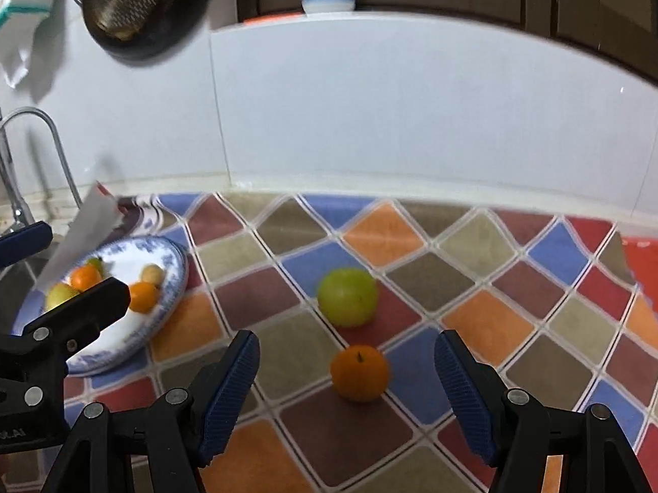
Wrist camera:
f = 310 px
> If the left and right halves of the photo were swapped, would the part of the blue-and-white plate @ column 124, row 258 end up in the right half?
yes
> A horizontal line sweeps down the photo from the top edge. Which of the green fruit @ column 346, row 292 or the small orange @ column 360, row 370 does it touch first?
the green fruit
